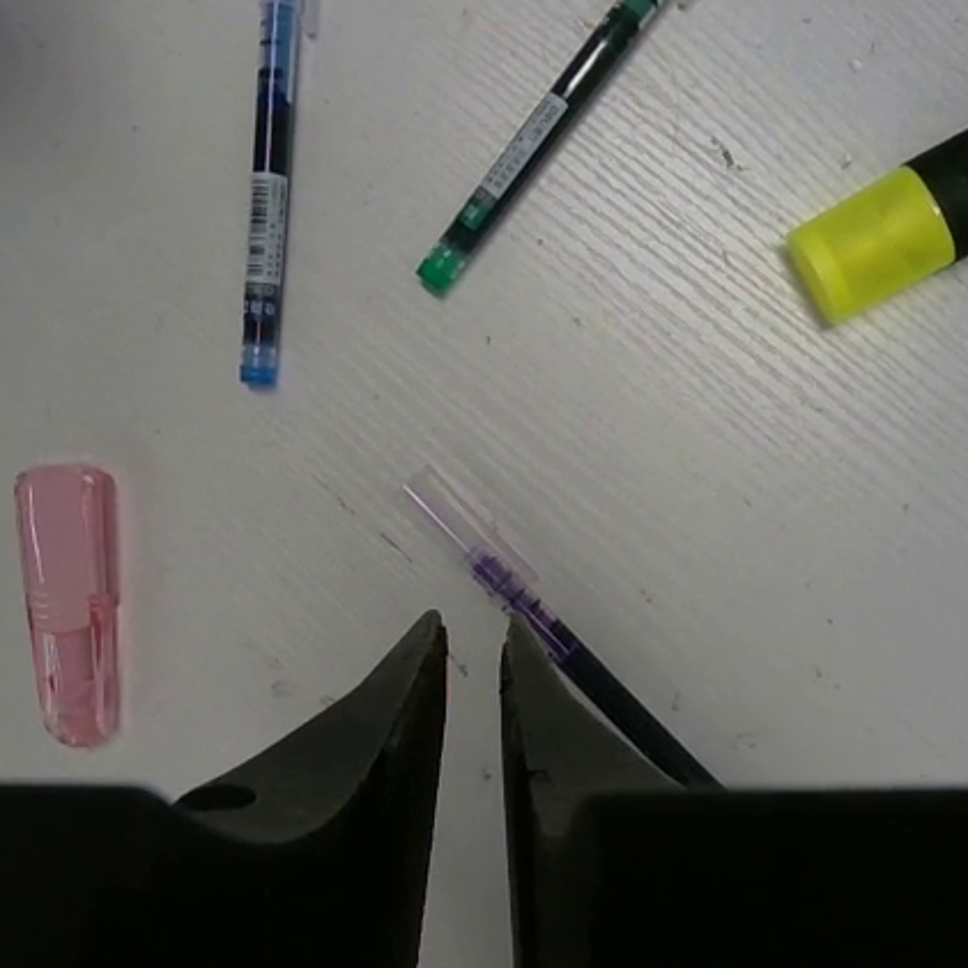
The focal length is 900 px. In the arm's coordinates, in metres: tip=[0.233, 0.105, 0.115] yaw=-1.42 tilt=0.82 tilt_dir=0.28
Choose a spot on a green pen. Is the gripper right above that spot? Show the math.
Green pen: at (467, 242)
Where the gripper would land: (544, 565)
Error right in the picture ≈ -0.020 m
Error up in the picture ≈ 0.088 m
Picture right, in the arm's axes = (cos(yaw), sin(yaw)) = (cos(-1.42), sin(-1.42)) = (0.150, -0.989)
Picture up, in the arm's axes = (-sin(yaw), cos(yaw)) = (0.989, 0.150)
Move = error right × picture right + error up × picture up = -0.020 × (0.150, -0.989) + 0.088 × (0.989, 0.150) = (0.084, 0.033) m
New position = tip + move = (0.233, 0.105) + (0.084, 0.033) = (0.317, 0.138) m
Length of the move = √(0.084² + 0.033²) = 0.090 m
Lined up (within 0.02 m)? 0.090 ≥ 0.02, so no
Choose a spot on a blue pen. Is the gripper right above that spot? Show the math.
Blue pen: at (277, 54)
Where the gripper would land: (544, 565)
Error right in the picture ≈ -0.073 m
Error up in the picture ≈ 0.140 m
Picture right, in the arm's axes = (cos(yaw), sin(yaw)) = (cos(-1.42), sin(-1.42)) = (0.150, -0.989)
Picture up, in the arm's axes = (-sin(yaw), cos(yaw)) = (0.989, 0.150)
Move = error right × picture right + error up × picture up = -0.073 × (0.150, -0.989) + 0.140 × (0.989, 0.150) = (0.128, 0.093) m
New position = tip + move = (0.233, 0.105) + (0.128, 0.093) = (0.361, 0.198) m
Length of the move = √(0.128² + 0.093²) = 0.158 m
Lined up (within 0.02 m)? 0.158 ≥ 0.02, so no
